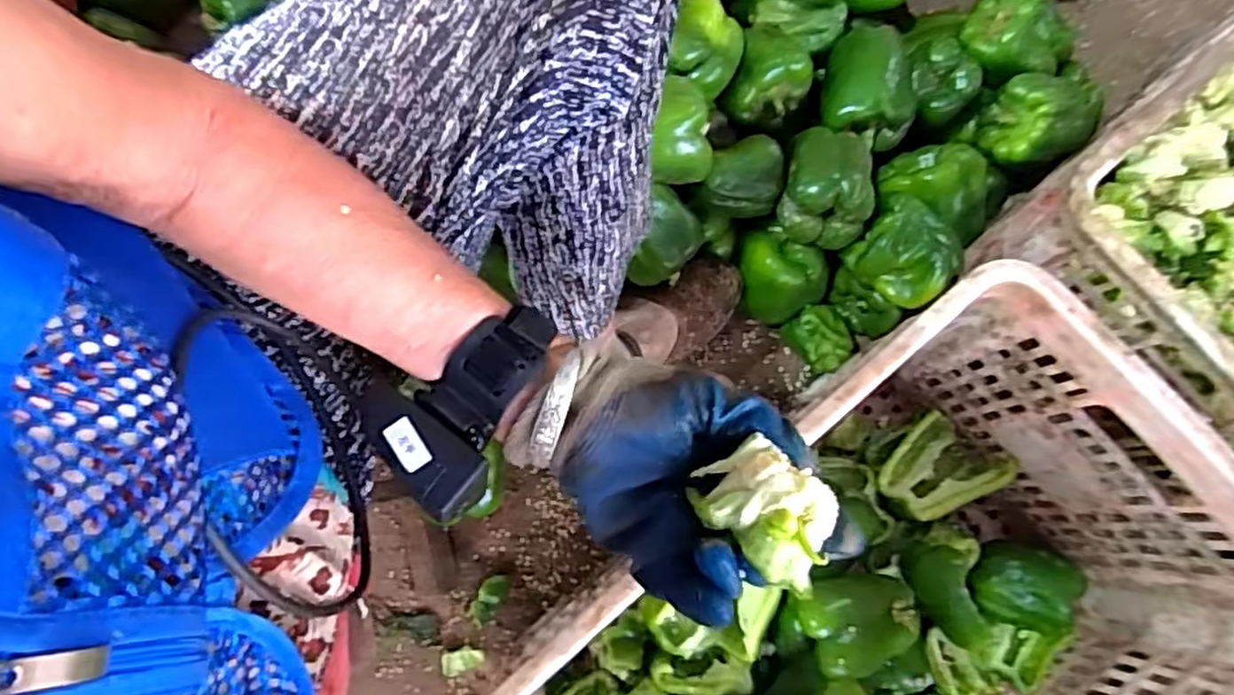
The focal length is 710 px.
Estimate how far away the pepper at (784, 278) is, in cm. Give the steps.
Opposite edges: (773, 231), (773, 326)
True size: about 9.6 cm
Size in the image = 326 - 231 = 95 px
Distance = focal length * true size / size in the image = 710 * 9.6 / 95 = 71.7 cm
